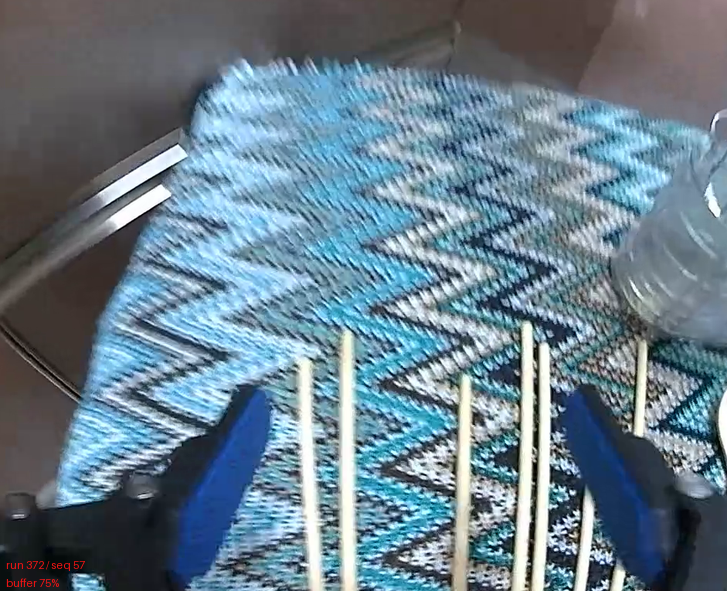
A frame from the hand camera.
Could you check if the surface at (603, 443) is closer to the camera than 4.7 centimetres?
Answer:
No
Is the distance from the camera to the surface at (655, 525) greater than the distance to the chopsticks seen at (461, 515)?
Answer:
No
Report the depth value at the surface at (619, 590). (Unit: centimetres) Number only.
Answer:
16.2
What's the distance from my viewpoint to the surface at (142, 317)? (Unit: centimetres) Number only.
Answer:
22.5
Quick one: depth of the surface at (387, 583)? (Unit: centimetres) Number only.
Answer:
17.0
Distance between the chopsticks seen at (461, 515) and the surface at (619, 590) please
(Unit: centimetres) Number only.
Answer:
8.6
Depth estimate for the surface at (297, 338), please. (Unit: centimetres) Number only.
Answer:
22.6
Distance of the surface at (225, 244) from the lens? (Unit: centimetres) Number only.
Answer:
25.0
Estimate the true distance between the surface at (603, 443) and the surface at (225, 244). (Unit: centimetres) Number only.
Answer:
21.4
